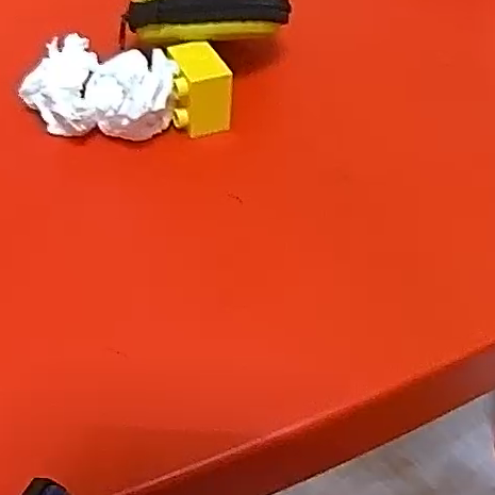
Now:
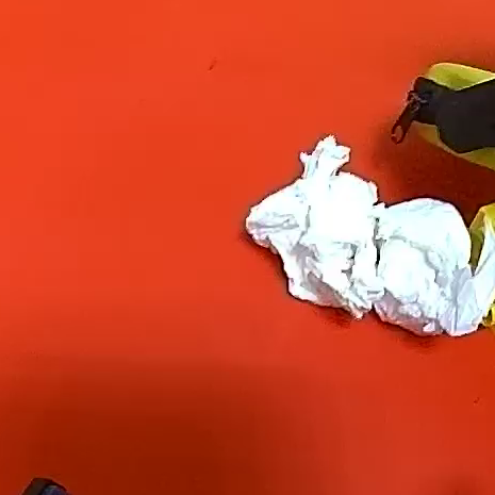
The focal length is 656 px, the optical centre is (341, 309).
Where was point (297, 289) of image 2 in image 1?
[51, 128]
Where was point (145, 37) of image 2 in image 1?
out of view
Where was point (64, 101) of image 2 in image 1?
out of view
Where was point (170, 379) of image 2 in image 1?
out of view
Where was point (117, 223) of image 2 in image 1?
out of view
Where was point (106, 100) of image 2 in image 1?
out of view
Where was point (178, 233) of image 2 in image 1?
out of view
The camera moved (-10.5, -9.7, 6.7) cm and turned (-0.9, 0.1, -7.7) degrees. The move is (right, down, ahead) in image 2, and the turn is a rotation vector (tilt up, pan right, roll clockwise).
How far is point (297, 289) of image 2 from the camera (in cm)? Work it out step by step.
Match in image 1: (51, 128)
Lens distortion: too large to triangulate
Estimated depth: about 19.8 cm
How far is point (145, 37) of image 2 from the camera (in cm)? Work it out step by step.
Match in image 1: out of view, so can't triangulate
Estimated depth: about 26.0 cm
